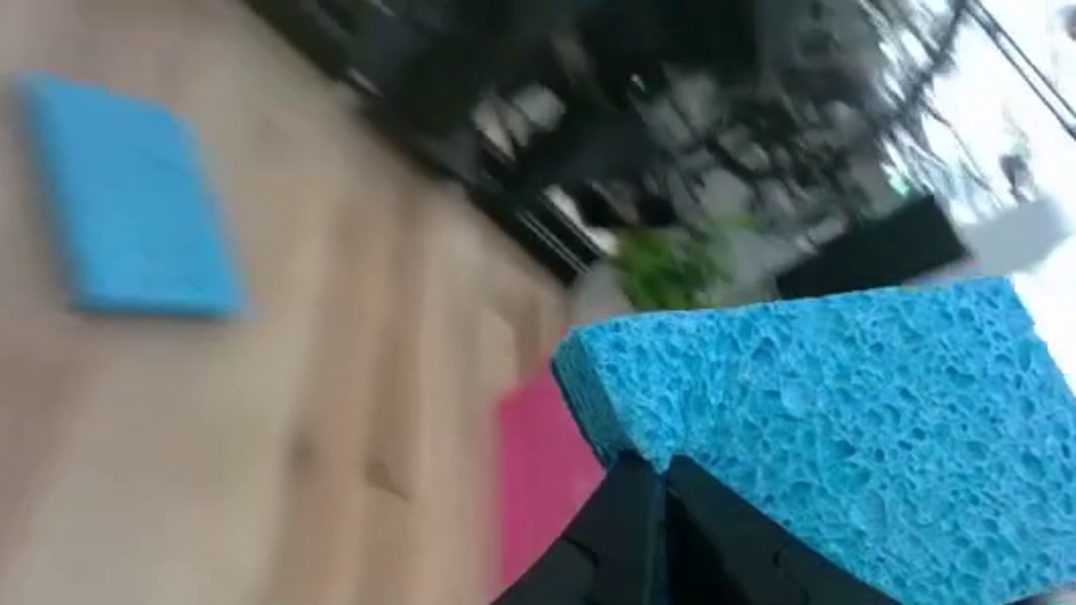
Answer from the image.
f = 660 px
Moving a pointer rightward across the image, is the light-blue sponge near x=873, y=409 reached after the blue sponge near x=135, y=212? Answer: yes
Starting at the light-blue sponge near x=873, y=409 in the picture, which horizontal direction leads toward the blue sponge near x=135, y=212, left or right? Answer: left
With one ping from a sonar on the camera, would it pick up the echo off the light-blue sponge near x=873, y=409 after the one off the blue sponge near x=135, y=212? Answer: no
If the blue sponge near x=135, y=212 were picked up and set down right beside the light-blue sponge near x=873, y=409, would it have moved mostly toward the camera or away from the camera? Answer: toward the camera
